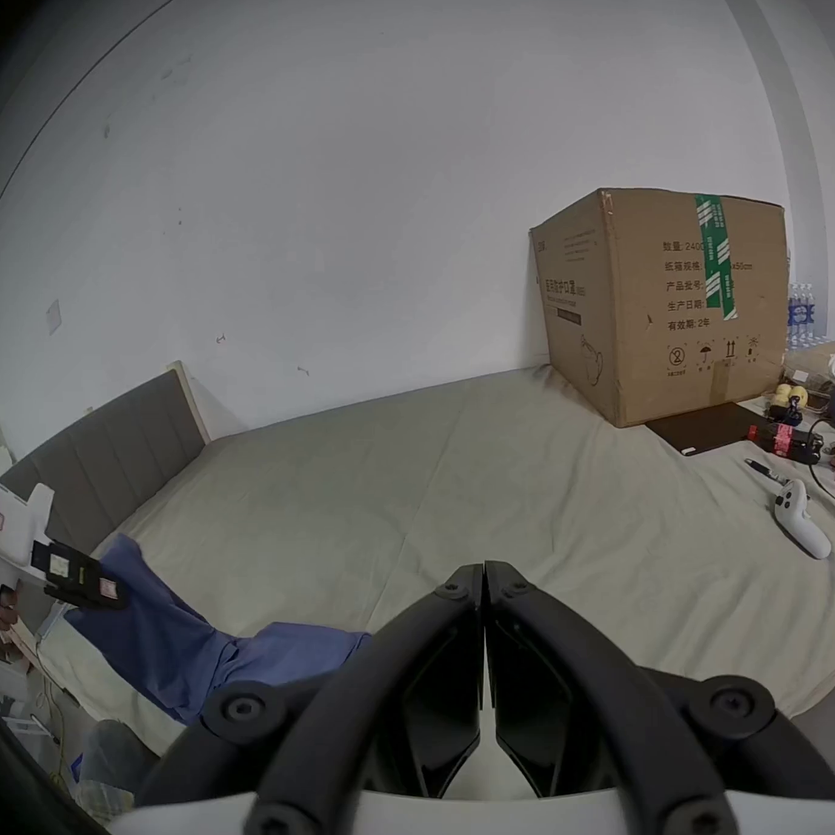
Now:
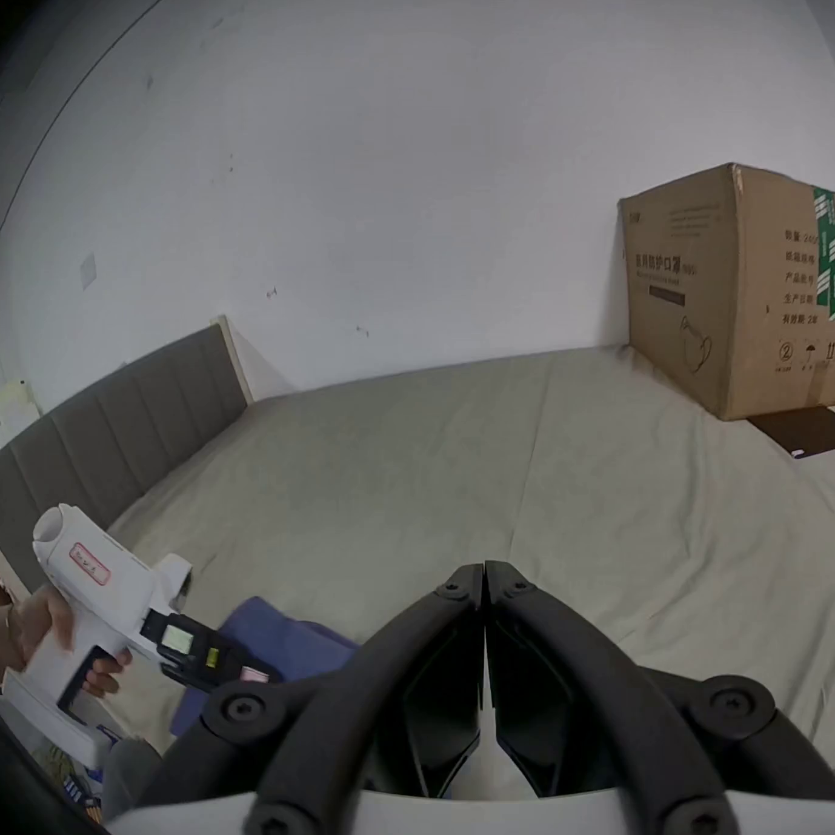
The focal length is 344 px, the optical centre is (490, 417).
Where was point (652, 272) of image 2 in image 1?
[557, 295]
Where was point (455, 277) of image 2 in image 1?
[382, 315]
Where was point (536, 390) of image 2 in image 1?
[452, 415]
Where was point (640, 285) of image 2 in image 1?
[551, 308]
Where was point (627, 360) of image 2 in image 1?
[542, 379]
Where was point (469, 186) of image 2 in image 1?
[390, 230]
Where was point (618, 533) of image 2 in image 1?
[492, 534]
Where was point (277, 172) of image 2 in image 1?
[220, 225]
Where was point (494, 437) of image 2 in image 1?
[406, 460]
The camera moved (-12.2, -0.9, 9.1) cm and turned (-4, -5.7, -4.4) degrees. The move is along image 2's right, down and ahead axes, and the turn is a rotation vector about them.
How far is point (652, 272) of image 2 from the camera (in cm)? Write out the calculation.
In image 1: (557, 295)
Lens distortion: too large to triangulate
Estimated depth ≈ 82.9 cm
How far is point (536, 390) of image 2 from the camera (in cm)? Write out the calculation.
In image 1: (452, 415)
Lens distortion: small
Corrected for the turn = (452, 415) rotated by (4, 5.7, 4.4) degrees = (487, 389)
Disparity in x = 487 - 536 = -49 px
Pixels from centre = 487 - 490 = -3 px
Depth = (focal length * move right - pixels from centre * move ahead) / disparity = (344 * (-12.2) - (-3) * 9.1) / (-49) = (-4196.8 - (-27.3)) / (-49) = -4169.5 / (-49) = 85.1 cm
